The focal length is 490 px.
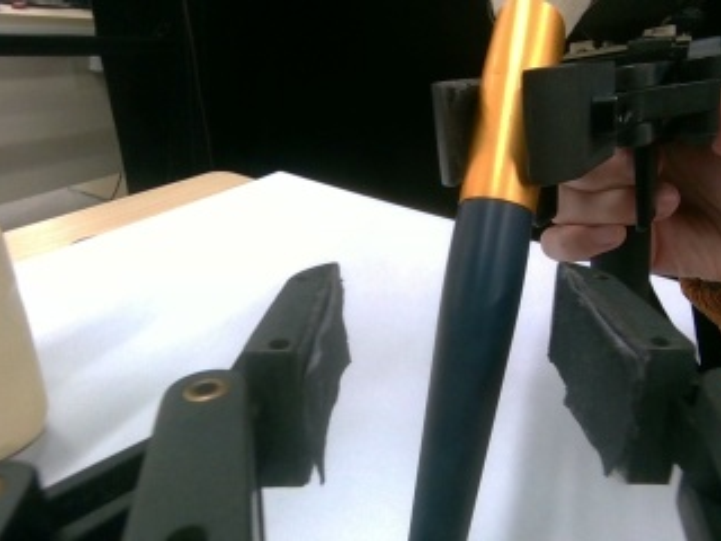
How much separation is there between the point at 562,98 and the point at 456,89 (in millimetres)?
23

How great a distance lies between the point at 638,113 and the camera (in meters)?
0.112

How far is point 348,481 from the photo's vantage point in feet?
0.797

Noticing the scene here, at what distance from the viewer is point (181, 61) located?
1347 mm

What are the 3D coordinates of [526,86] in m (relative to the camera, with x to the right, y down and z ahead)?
(0.032, -0.036, 0.093)

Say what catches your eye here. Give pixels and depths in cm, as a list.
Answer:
- dark handle (476, 370): 10.7 cm

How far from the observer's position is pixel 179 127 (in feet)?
4.663

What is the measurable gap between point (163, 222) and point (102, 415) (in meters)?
0.255

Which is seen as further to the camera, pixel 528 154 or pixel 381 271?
pixel 381 271

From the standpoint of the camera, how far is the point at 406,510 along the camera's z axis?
23.1cm

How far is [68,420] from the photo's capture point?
10.38 inches

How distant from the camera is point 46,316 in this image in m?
0.338

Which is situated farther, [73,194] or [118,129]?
[73,194]

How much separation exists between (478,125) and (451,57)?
0.945m

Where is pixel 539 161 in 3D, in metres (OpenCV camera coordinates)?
(0.036, -0.022, 0.096)

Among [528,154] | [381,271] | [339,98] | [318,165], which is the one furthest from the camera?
[318,165]

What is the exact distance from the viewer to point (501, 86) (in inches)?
4.21

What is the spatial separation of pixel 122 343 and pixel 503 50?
0.295 metres
